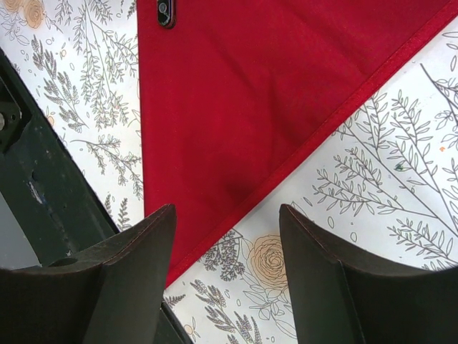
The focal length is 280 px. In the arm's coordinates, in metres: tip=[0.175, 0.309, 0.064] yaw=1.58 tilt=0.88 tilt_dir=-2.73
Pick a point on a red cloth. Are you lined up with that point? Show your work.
Red cloth: at (248, 84)
Going straight down, the gripper lands at: (256, 198)
Gap right in the picture ≈ -0.006 m
Gap up in the picture ≈ 0.076 m
Picture right, in the arm's axes = (cos(yaw), sin(yaw)) = (cos(1.58), sin(1.58)) = (-0.009, 1.000)
Picture up, in the arm's axes = (-sin(yaw), cos(yaw)) = (-1.000, -0.009)
Move = gap right · picture right + gap up · picture up = -0.006 · (-0.009, 1.000) + 0.076 · (-1.000, -0.009) = (-0.076, -0.007) m
Target = tip + move = (0.175, 0.309) + (-0.076, -0.007) = (0.099, 0.302) m
Length of the move = √((-0.076)² + (-0.007)²) = 0.076 m
Lined up (within 0.02 m)? 0.076 ≥ 0.02, so no
